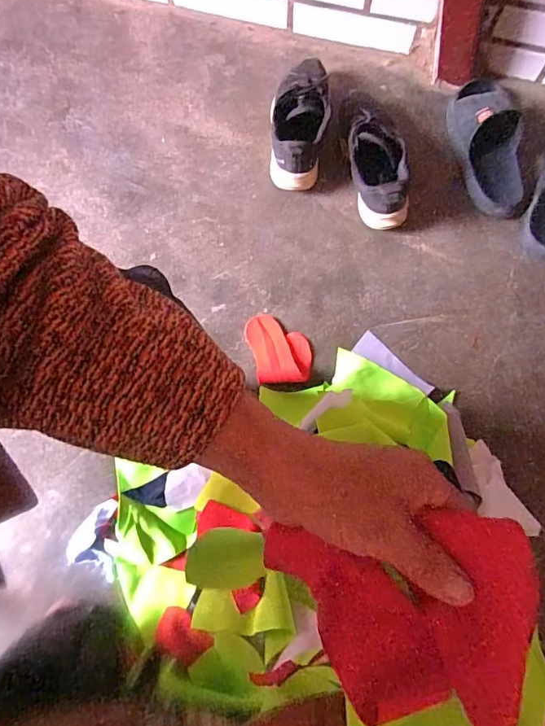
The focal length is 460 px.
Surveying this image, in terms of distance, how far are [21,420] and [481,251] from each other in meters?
0.760

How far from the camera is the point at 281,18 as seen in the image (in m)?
0.883

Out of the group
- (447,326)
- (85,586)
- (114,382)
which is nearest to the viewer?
(114,382)

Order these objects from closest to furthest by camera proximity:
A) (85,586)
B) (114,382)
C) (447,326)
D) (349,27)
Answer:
(114,382) → (85,586) → (447,326) → (349,27)

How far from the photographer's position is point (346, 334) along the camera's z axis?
2.483 feet

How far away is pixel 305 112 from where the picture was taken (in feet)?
2.449

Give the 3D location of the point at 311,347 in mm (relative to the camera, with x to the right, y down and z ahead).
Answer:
(64, -27, 753)

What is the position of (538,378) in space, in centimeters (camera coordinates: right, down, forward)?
(42.5, 2.4, 72.8)

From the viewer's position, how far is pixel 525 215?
77.9 cm

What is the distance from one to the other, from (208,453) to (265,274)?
1.892 ft

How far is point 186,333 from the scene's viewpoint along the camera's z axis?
24.8 cm

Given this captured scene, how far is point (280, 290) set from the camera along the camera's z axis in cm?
77.5

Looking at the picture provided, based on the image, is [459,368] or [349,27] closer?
[459,368]

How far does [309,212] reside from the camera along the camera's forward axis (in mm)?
801

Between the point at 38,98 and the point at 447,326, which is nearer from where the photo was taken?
the point at 447,326

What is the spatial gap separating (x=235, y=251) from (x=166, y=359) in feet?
1.925

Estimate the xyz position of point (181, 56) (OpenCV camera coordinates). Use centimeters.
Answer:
(-17.6, -59.4, 86.6)

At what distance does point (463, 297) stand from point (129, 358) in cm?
67.4

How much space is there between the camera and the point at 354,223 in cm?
79.7

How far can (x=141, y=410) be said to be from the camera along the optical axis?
23.3cm

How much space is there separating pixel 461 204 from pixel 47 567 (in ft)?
2.875

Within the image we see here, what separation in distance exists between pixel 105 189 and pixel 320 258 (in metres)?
0.403

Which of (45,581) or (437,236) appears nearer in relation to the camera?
(45,581)
